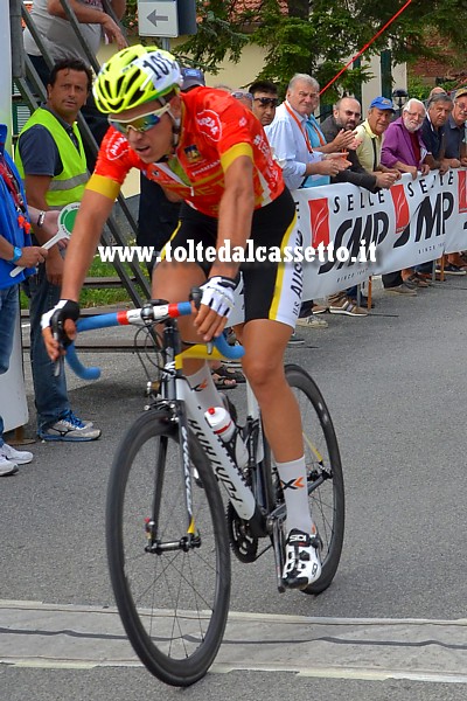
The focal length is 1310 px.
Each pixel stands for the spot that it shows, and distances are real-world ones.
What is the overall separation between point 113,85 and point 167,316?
74cm

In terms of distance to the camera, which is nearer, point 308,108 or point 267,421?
point 267,421

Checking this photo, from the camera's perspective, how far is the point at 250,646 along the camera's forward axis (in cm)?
448

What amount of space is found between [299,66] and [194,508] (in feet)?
65.4

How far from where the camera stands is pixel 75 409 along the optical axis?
8922mm

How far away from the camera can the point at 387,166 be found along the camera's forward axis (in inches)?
559

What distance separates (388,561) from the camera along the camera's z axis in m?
5.47

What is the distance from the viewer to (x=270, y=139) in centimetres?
1127

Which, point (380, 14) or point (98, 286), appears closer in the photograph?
point (98, 286)

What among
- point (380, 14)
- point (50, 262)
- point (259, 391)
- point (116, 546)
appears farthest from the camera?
point (380, 14)

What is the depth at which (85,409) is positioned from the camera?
8.95 m

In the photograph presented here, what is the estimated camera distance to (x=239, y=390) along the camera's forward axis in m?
9.39

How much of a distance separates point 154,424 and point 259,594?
4.36ft

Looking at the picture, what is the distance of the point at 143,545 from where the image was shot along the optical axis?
161 inches

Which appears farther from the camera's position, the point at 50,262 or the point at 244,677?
the point at 50,262

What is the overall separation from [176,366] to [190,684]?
3.29ft

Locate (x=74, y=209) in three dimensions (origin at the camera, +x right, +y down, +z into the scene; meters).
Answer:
(-0.93, -0.82, 7.58)

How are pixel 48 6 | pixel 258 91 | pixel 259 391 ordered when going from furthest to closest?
pixel 258 91, pixel 48 6, pixel 259 391

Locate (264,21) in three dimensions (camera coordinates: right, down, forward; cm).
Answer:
(56, -590, 2345)

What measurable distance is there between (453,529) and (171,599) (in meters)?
2.05

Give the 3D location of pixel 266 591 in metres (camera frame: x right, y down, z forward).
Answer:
(0.13, 0.94, 5.11)

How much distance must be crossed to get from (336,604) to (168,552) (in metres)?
1.04

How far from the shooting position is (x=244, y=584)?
5199 millimetres
